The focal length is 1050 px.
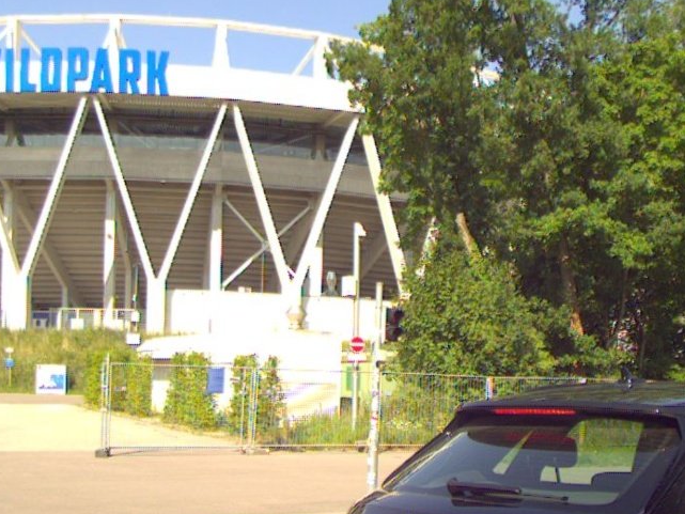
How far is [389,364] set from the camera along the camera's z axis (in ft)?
105

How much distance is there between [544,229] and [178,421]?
12.4 meters

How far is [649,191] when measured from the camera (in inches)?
1302

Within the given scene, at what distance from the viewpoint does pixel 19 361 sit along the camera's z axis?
63.2 meters

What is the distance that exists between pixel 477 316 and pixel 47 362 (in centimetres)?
3699

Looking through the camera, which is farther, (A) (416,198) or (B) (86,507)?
(A) (416,198)

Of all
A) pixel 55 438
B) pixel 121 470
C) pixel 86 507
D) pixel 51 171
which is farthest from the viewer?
pixel 51 171

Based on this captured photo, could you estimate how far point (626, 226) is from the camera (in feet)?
104

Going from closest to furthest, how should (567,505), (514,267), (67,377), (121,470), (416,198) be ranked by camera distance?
(567,505)
(121,470)
(514,267)
(416,198)
(67,377)

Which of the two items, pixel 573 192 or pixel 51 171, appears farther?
pixel 51 171

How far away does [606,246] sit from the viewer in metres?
31.4

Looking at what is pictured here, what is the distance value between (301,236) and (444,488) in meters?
76.2

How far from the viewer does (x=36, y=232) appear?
76667 millimetres

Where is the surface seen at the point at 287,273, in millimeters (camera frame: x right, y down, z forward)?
(-4153, 1196, 78961)

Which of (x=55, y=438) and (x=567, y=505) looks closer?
(x=567, y=505)

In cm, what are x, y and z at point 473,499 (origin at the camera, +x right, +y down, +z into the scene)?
(41, 73, 324)

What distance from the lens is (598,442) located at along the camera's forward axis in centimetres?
329

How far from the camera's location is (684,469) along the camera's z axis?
117 inches

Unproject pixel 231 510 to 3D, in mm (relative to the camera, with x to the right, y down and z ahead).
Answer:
(-1566, 3395, 14411)

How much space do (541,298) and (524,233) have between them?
220 cm

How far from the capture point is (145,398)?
38.5 meters

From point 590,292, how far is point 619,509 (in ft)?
111

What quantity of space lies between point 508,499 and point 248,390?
70.7 feet
